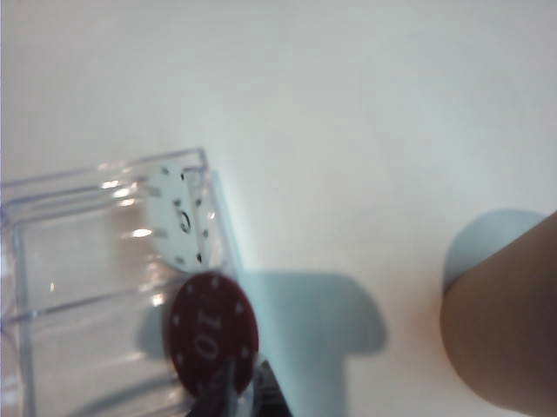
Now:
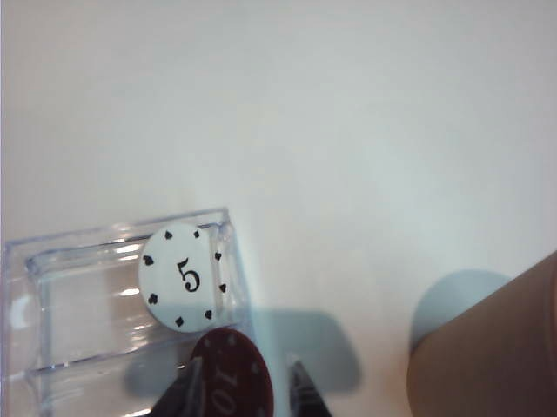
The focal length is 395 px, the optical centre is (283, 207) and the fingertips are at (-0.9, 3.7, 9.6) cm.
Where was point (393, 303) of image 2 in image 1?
[419, 249]
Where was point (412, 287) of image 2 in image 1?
[441, 232]
